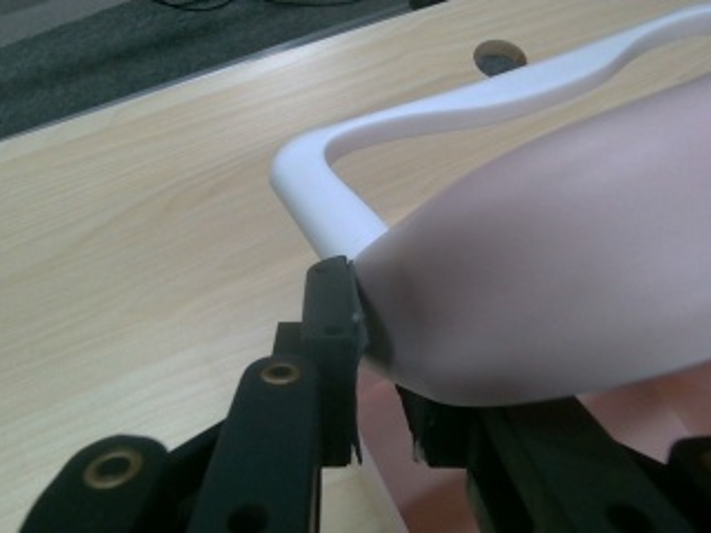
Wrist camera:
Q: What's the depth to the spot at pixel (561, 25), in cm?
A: 46.6cm
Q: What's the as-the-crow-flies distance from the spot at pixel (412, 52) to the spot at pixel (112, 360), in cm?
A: 35.4cm
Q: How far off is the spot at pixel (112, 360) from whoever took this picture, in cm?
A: 31.0cm
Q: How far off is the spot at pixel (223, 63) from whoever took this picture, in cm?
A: 121.3cm
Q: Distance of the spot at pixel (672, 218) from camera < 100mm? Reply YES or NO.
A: YES
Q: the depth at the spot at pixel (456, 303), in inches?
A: 2.7in
